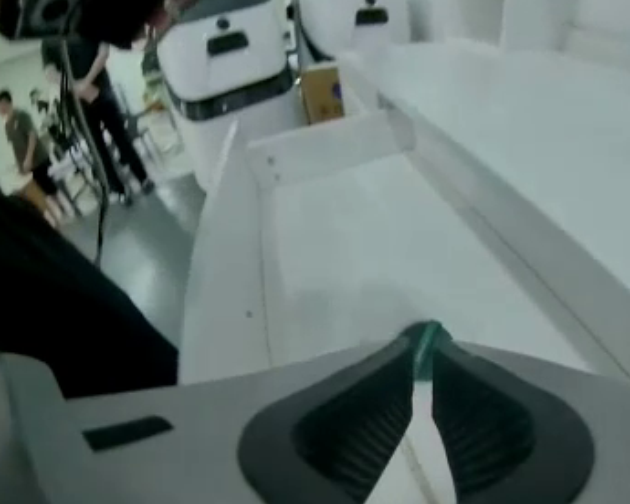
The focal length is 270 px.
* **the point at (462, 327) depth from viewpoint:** 9 inches.
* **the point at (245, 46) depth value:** 39 inches.
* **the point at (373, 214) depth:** 15 inches.
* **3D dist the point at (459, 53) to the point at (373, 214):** 19 inches.
